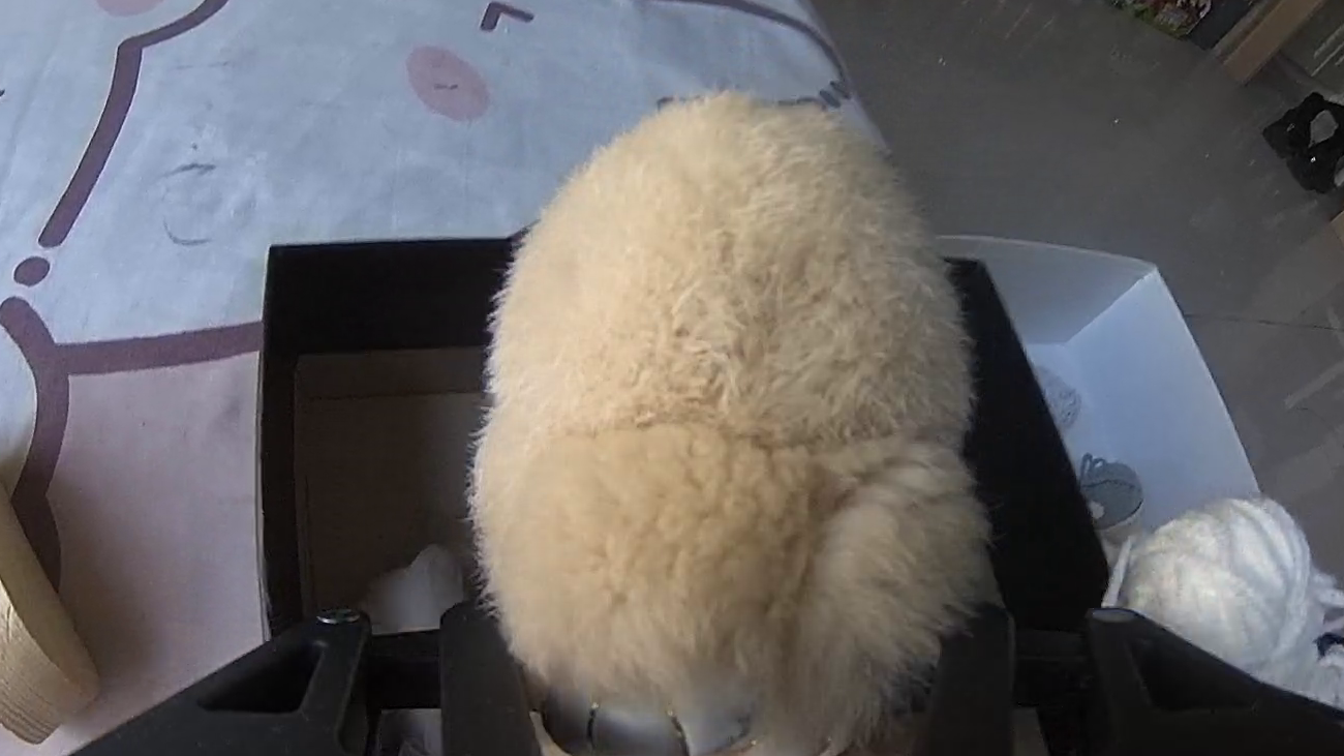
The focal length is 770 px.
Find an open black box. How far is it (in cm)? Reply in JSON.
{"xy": [316, 293], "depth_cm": 15.9}
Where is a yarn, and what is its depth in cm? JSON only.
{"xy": [1226, 593], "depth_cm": 10.9}
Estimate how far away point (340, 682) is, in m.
0.074
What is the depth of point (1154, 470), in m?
0.533
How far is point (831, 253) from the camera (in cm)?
9.5
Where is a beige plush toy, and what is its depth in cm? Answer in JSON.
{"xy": [720, 374], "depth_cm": 9.3}
